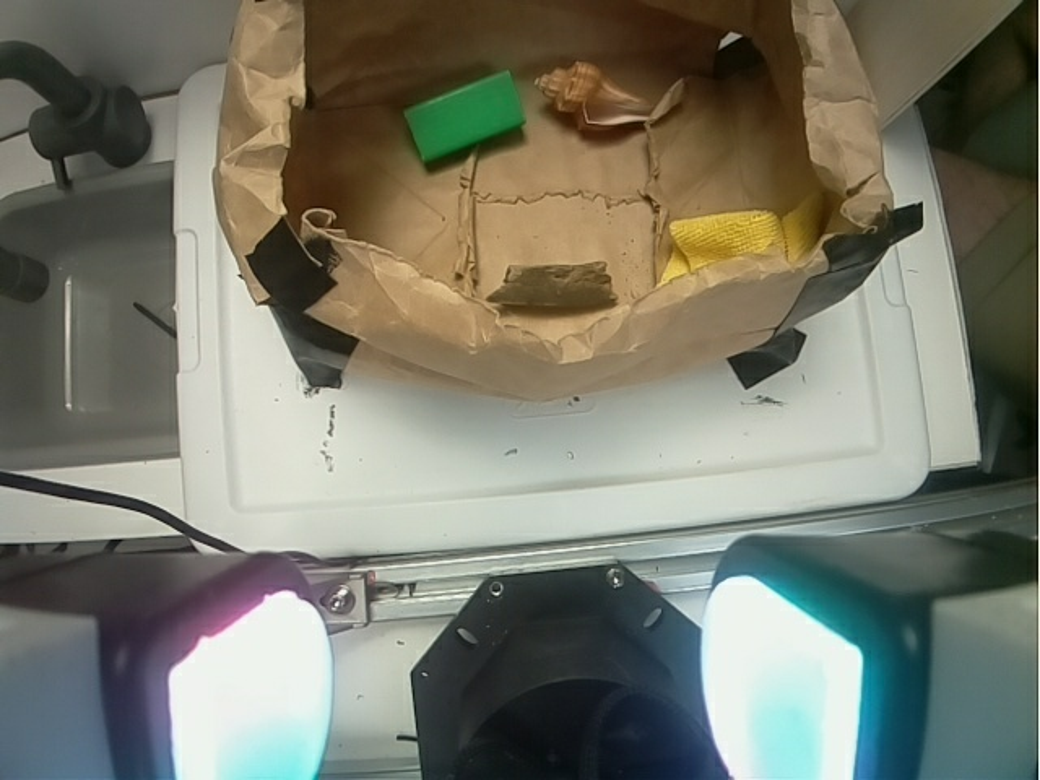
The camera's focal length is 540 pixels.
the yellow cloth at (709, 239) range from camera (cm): 26.0
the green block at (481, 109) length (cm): 6.2
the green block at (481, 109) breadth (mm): 30
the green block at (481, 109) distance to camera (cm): 28.6
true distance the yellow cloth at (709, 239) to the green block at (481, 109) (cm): 14.0
